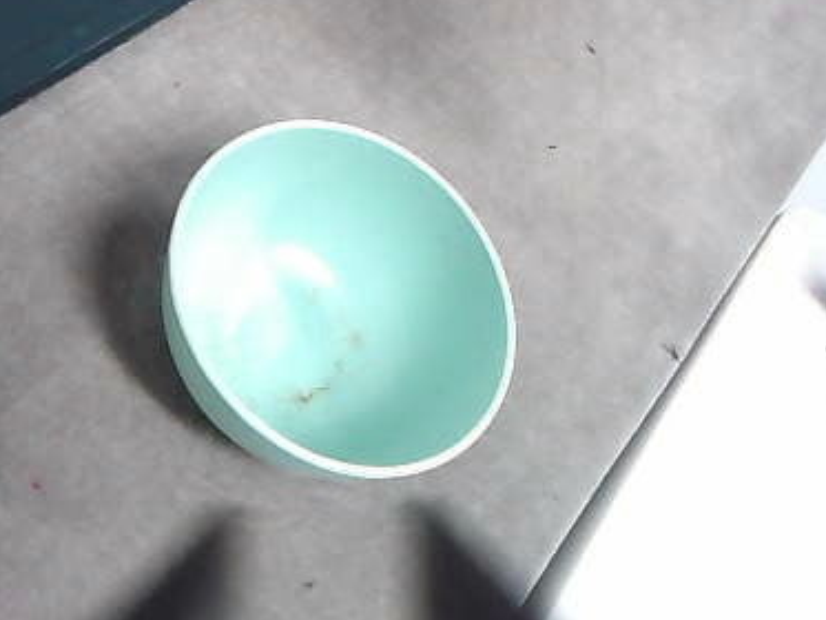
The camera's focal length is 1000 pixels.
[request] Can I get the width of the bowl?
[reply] ~11.8 cm
